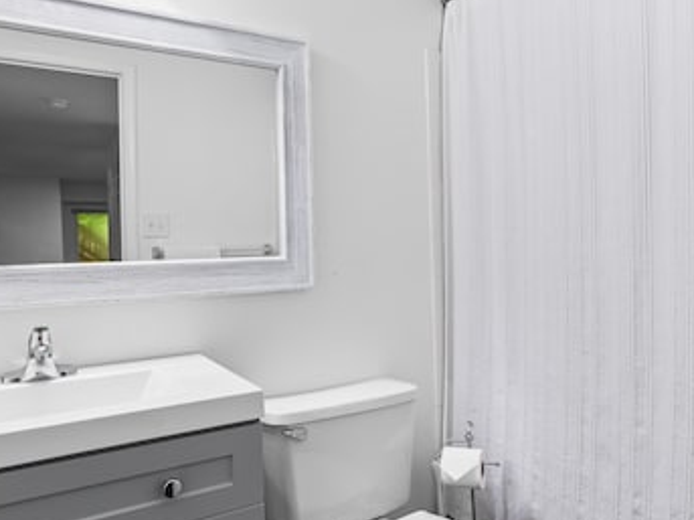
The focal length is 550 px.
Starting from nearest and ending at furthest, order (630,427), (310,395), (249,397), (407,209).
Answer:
(249,397)
(630,427)
(310,395)
(407,209)

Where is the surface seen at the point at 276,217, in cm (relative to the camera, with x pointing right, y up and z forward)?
(-21, 13, 168)

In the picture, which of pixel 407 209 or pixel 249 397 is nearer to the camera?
pixel 249 397

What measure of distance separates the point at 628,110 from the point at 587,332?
589mm

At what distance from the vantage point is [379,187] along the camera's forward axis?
74.0 inches

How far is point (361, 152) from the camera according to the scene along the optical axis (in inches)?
72.6

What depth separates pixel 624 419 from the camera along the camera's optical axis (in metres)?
1.38

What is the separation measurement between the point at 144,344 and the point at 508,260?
3.63 ft

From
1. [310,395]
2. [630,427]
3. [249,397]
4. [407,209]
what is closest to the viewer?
[249,397]

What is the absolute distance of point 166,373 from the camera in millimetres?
1354

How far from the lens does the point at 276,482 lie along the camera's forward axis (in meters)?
1.46

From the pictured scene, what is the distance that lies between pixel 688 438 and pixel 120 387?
134cm

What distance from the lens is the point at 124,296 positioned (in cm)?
145

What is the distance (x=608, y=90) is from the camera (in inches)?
55.8

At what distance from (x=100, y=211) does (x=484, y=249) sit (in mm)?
1165

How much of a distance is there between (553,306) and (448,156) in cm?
68

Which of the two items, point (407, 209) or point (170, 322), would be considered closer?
point (170, 322)

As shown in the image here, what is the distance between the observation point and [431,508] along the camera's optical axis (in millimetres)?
1990

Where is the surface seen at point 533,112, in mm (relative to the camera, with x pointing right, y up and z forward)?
(559, 441, 1631)

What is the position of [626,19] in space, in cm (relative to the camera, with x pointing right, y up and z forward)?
(70, 60, 137)

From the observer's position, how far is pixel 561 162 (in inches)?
60.8

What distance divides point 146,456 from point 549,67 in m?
1.45

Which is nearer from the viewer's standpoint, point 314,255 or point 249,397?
point 249,397
